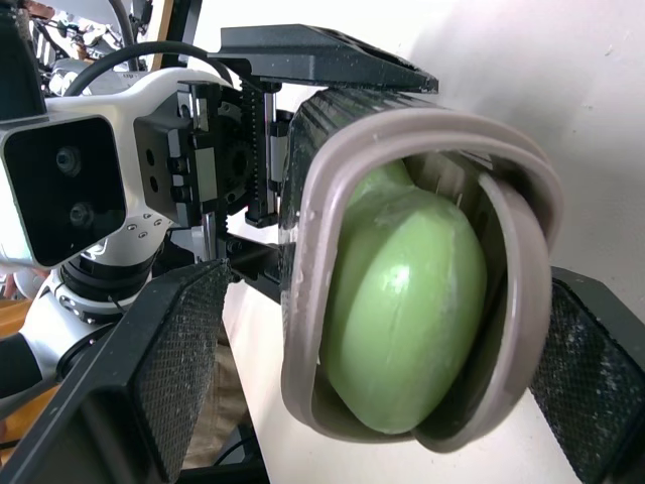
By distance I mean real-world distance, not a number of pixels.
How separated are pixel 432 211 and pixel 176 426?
0.188 ft

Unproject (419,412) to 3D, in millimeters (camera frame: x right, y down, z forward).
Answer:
(16, 28, 65)

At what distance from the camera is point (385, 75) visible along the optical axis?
0.093m

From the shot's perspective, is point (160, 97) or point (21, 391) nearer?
point (160, 97)

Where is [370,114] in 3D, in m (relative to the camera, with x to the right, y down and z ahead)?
(0.008, -0.021, 0.065)

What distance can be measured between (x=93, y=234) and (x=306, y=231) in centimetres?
10.1

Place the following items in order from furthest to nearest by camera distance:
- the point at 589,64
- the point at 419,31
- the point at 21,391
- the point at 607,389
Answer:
the point at 21,391 > the point at 419,31 > the point at 589,64 > the point at 607,389

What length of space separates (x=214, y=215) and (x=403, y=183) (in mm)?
99

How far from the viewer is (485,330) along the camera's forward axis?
6.8 cm

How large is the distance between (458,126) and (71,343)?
320 mm

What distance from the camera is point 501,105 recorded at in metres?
0.150

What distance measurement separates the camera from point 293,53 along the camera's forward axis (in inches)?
4.27

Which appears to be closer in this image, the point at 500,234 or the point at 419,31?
the point at 500,234

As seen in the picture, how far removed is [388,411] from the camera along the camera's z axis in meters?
0.064

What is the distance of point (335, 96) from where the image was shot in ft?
0.328

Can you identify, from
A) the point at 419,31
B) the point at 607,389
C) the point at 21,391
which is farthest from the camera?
the point at 21,391

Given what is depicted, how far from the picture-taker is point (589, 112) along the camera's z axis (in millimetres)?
120

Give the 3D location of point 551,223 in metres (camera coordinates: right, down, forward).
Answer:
(0.043, -0.004, 0.074)

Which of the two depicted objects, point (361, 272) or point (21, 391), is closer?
point (361, 272)

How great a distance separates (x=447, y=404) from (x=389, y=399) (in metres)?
0.015

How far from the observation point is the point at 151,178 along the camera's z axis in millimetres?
154

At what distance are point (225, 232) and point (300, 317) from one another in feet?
0.338

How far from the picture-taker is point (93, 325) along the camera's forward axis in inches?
11.37
